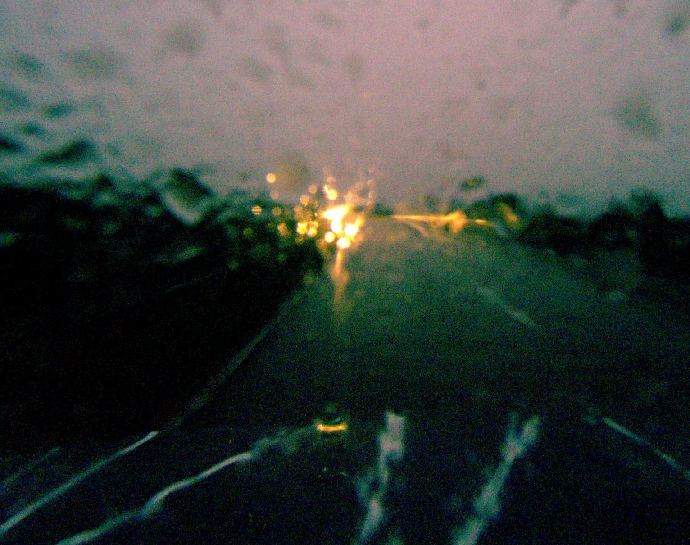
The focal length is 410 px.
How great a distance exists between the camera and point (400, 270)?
1047 cm

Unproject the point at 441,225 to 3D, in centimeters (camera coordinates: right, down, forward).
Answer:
(754, -351, 3077)

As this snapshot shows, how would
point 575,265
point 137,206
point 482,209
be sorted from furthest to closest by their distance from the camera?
point 482,209, point 137,206, point 575,265

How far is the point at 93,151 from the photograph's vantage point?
42.7 m

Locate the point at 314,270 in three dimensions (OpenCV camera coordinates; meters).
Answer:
(-0.81, -0.10, 12.25)

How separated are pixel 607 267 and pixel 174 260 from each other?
2123 cm

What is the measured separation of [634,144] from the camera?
7.16ft

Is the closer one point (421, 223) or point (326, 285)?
point (326, 285)

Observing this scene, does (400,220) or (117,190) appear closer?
(117,190)

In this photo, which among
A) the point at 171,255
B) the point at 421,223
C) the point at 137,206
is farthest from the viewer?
the point at 137,206

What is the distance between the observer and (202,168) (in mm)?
54506

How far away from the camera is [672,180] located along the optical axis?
6.96 feet

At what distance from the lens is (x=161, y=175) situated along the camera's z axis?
53.4m

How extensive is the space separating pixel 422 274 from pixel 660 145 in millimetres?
7809

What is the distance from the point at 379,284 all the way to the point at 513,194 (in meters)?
62.9

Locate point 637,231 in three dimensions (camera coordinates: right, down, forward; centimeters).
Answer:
(4895, -631, 6233)

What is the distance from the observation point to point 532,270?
9.67 metres

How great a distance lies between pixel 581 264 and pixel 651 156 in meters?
8.96

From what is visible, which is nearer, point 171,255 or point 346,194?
point 346,194

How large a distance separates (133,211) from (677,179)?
57.7 meters

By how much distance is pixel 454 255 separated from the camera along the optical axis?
43.8 ft

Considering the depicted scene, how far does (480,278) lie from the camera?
28.9 feet

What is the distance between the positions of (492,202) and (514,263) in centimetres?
6302
